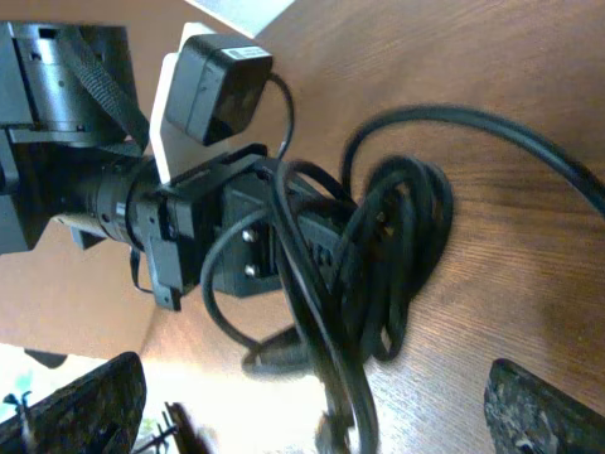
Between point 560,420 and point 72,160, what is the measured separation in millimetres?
268

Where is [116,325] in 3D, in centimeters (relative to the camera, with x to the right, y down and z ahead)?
(-41.4, 22.1, 92.8)

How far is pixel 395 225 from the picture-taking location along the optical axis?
0.147 m

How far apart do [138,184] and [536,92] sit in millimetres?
249

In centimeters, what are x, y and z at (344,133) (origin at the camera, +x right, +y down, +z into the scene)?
(4.7, -10.4, 45.3)

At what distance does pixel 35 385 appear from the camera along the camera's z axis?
90.06 inches

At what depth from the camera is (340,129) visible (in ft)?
1.527

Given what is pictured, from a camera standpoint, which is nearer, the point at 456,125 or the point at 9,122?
the point at 9,122

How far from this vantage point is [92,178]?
0.786 ft

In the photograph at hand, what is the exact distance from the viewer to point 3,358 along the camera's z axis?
7.287 feet

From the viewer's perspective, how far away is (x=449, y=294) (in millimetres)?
263

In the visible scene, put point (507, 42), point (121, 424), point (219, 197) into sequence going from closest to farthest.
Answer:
point (121, 424), point (219, 197), point (507, 42)

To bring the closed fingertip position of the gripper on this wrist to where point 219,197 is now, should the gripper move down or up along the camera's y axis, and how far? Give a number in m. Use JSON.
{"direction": "up", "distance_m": 0.049}

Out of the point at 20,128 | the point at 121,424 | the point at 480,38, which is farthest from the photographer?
the point at 480,38

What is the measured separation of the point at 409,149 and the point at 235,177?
19.1cm

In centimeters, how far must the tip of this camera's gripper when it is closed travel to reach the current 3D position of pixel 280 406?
32.5

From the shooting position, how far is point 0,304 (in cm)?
83.7

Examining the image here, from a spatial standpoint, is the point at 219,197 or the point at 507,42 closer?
the point at 219,197

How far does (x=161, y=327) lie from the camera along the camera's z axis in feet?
2.757

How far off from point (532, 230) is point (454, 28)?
0.696 feet

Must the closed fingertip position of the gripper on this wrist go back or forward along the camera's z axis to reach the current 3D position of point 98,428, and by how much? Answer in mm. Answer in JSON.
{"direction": "back", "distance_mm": 18}

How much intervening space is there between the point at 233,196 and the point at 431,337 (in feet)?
0.527

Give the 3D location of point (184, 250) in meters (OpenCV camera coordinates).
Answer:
(-0.055, 0.011, 0.195)

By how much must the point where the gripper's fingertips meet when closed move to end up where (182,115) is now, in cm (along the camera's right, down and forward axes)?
(-5.7, -8.4, 8.8)

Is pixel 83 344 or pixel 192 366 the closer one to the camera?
pixel 192 366

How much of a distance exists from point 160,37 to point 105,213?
82.1 cm

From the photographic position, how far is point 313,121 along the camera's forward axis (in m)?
0.538
